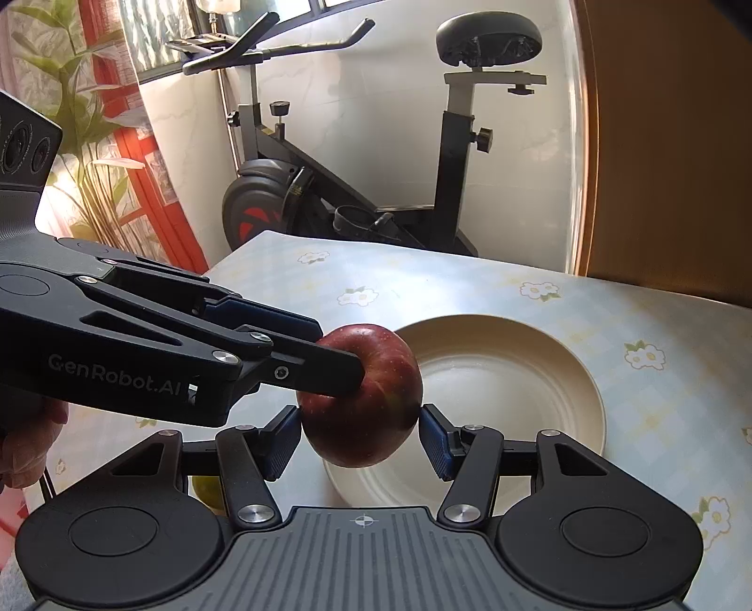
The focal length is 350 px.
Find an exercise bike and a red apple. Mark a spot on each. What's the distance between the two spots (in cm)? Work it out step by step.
Exercise bike: pixel (283, 189), depth ≈ 91.0 cm
Red apple: pixel (358, 429), depth ≈ 12.7 cm
Gap in the image plane ≈ 47.8 cm
Depth gap = 91.0 - 12.7 = 78.3 cm
Distance = √(gap in the image plane² + depth gap²) = √(47.8² + 78.3²) = 91.7 cm
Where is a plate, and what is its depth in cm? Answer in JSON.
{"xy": [494, 372], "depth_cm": 26.3}
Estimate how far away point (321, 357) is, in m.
0.127
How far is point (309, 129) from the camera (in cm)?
106.4
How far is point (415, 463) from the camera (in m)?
0.222
